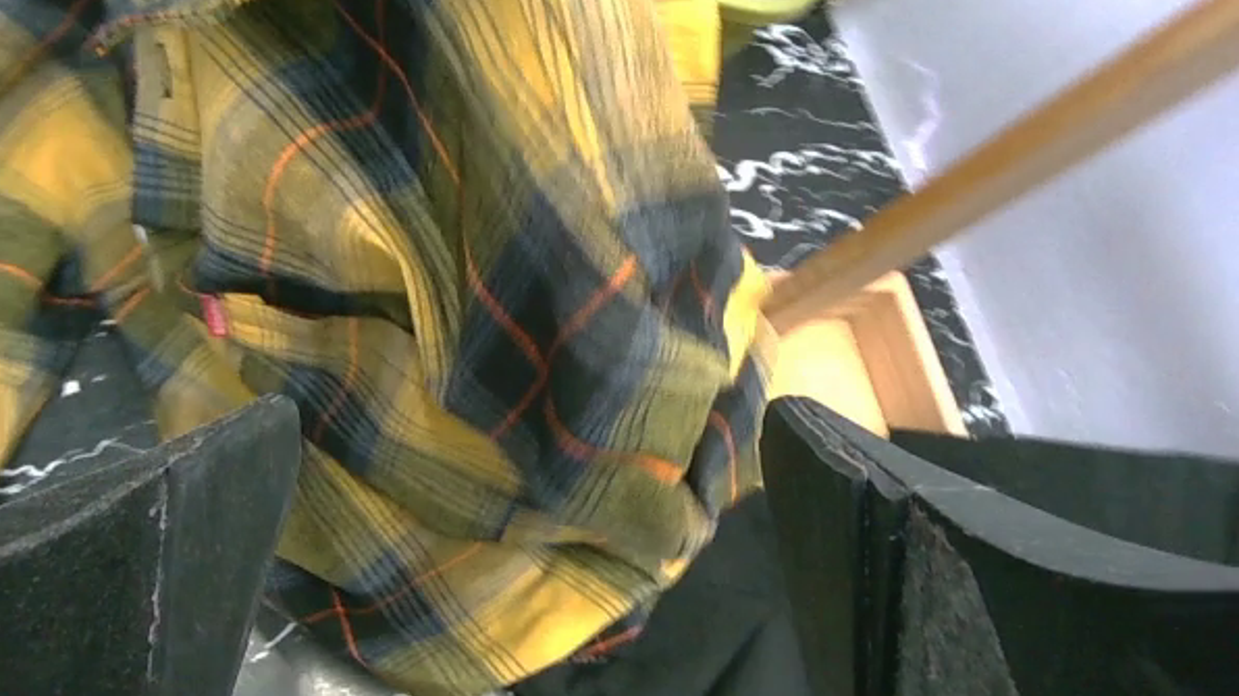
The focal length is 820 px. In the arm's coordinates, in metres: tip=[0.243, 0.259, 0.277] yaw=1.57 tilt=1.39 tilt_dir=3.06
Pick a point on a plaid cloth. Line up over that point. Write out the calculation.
Plaid cloth: at (377, 69)
Where the gripper would land: (339, 574)
Gap right in the image ~ -0.033 m, ignoring height (the point only appears right of the landing spot because of the viewpoint)
Gap up in the image ~ 0.090 m
Image right, in the arm's axes = (cos(yaw), sin(yaw)) = (cos(1.57), sin(1.57)) = (0.001, 1.000)
Image up, in the arm's axes = (-sin(yaw), cos(yaw)) = (-1.000, 0.001)
Move = gap right * image right + gap up * image up = -0.033 * (0.001, 1.000) + 0.090 * (-1.000, 0.001) = (-0.090, -0.033) m
Goal = tip + move = (0.243, 0.259) + (-0.090, -0.033) = (0.153, 0.226) m
Length of the move = sqrt((-0.090)**2 + (-0.033)**2) = 0.096 m
Already lined up (within 0.02 m)? 0.096 >= 0.02, so no
